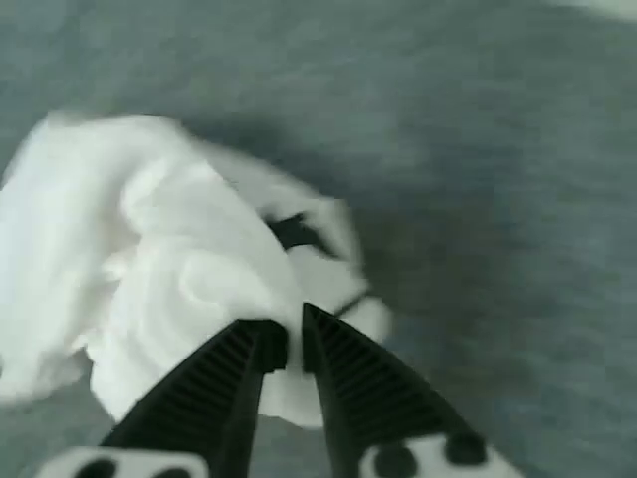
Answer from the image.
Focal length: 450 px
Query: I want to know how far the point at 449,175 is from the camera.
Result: approximately 0.244 m
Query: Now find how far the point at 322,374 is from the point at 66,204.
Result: approximately 0.099 m
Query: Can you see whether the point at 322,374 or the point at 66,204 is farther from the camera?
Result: the point at 66,204
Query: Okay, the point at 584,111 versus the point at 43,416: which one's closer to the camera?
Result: the point at 43,416
